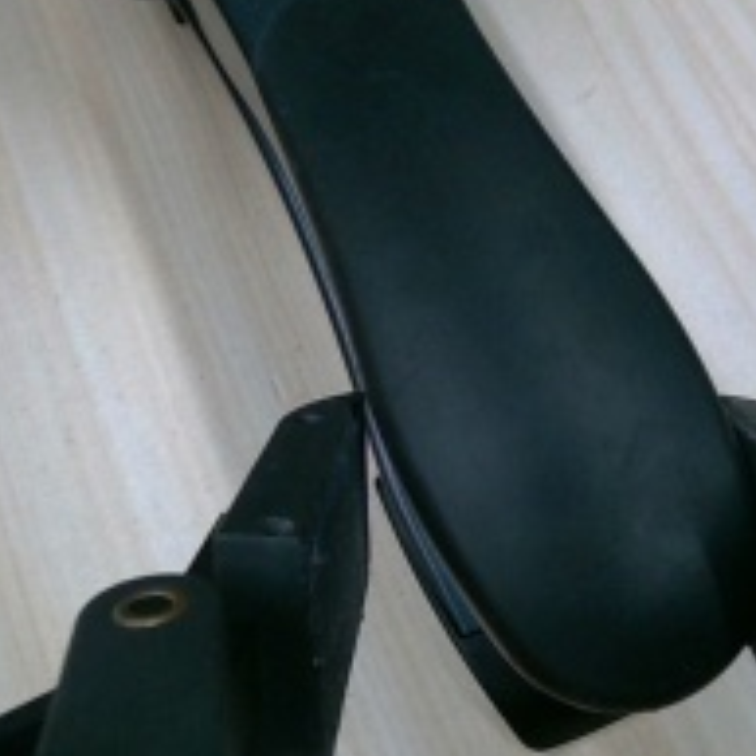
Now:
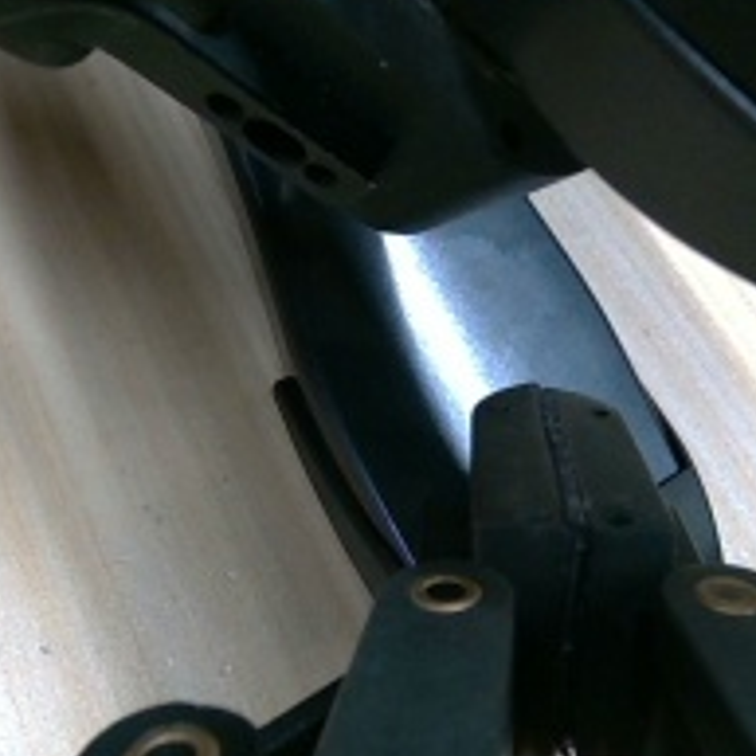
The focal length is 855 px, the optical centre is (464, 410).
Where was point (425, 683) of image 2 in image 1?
on the gripper
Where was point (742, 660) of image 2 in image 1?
on the gripper
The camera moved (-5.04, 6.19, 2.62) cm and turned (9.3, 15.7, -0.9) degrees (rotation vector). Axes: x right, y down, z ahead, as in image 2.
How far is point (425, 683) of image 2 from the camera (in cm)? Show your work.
Same point in image 1: it moves with the camera, so can't triangulate
Estimated depth ~ 5.2 cm
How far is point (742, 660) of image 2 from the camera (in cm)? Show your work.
Same point in image 1: it moves with the camera, so can't triangulate
Estimated depth ~ 5.5 cm
